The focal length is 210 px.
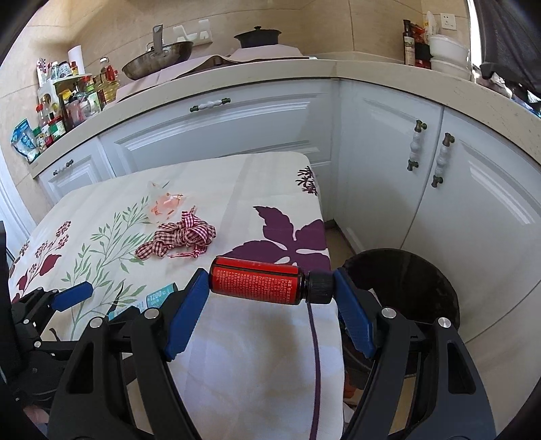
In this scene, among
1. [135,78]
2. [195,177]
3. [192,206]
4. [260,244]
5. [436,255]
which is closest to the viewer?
[260,244]

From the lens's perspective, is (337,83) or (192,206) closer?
(192,206)

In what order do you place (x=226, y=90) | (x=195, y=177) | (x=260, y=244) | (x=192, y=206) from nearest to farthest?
(x=260, y=244)
(x=192, y=206)
(x=195, y=177)
(x=226, y=90)

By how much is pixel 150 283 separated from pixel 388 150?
0.579 meters

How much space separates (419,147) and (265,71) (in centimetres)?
45.3

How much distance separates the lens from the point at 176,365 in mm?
119

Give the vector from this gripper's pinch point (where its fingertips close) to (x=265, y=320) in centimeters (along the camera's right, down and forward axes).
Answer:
(-0.5, 4.1, 1.7)

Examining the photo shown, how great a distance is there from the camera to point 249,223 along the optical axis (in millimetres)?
233

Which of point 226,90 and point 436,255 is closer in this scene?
point 436,255

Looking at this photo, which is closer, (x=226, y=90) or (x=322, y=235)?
(x=322, y=235)

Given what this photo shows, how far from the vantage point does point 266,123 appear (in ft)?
2.021

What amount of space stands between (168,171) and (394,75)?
1.736ft

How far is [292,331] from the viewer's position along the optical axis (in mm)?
136

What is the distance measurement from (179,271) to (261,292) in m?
0.117

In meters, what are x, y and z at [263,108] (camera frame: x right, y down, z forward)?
(-0.023, -0.339, 0.584)

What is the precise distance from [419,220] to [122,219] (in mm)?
623

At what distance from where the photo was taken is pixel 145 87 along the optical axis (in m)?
0.522

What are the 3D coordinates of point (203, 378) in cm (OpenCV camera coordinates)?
(-4.9, 11.5, 11.1)

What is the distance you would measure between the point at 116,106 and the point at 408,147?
800 millimetres

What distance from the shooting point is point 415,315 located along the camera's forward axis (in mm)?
361

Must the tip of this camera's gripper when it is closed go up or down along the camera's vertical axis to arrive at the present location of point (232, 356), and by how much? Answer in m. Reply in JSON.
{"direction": "down", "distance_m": 0.064}

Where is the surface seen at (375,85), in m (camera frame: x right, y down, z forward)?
(0.276, -0.350, 0.418)

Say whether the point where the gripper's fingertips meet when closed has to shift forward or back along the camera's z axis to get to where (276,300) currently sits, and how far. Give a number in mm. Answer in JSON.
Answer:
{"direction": "back", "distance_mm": 18}

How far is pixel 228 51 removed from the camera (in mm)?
826

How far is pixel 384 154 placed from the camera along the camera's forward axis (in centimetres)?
49.3

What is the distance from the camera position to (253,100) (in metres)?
0.557

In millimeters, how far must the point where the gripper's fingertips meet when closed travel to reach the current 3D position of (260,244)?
79
